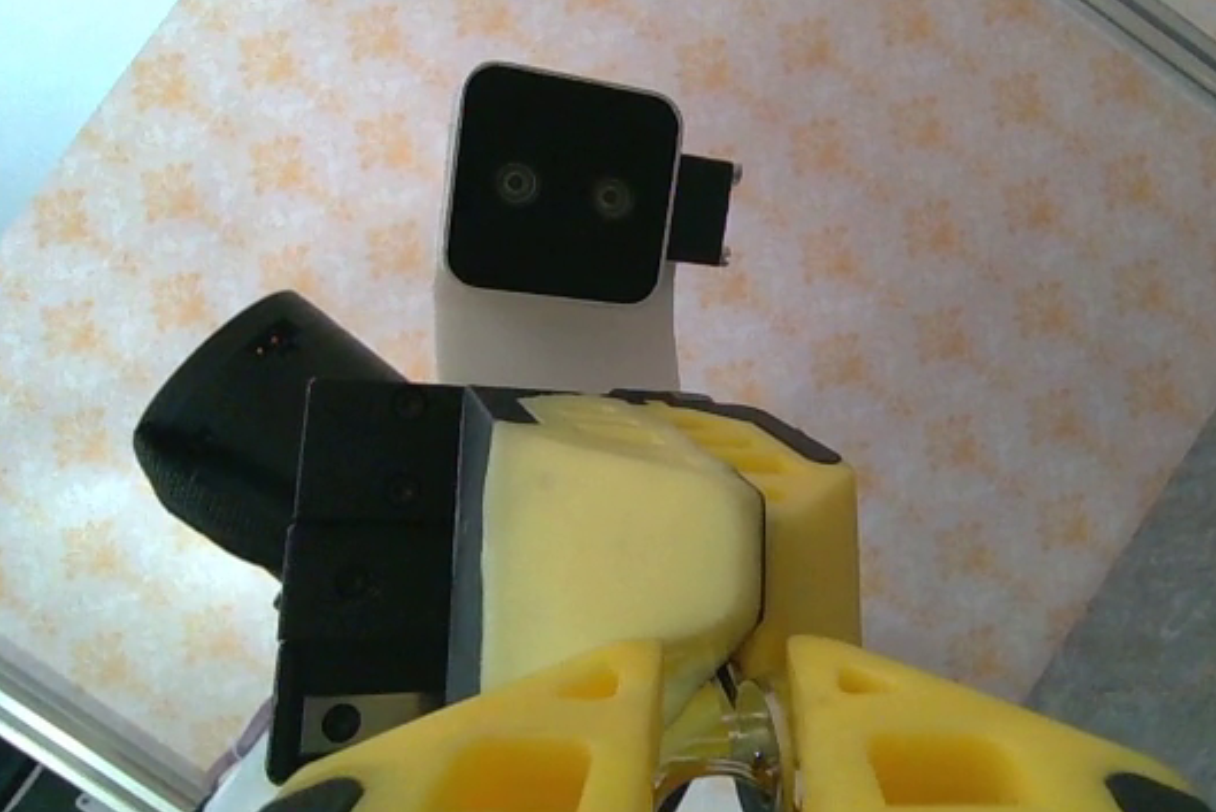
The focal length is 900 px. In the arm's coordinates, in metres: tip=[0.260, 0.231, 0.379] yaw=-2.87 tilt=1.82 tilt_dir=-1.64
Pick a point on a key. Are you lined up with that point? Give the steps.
Key: at (739, 723)
Going straight down, the gripper lands at: (732, 678)
Offset right in the image ≈ -0.005 m
Offset up in the image ≈ 0.004 m
Image right, in the arm's axes = (cos(yaw), sin(yaw)) = (cos(-2.87), sin(-2.87)) = (-0.963, -0.268)
Image up, in the arm's axes = (-sin(yaw), cos(yaw)) = (0.268, -0.963)
Move = offset right · image right + offset up · image up = -0.005 · (-0.963, -0.268) + 0.004 · (0.268, -0.963) = (0.006, -0.003) m
Goal = tip + move = (0.260, 0.231) + (0.006, -0.003) = (0.266, 0.228) m
Length of the move = √(0.006² + (-0.003)²) = 0.007 m
Lined up (within 0.02 m)? 0.007 < 0.02, so yes
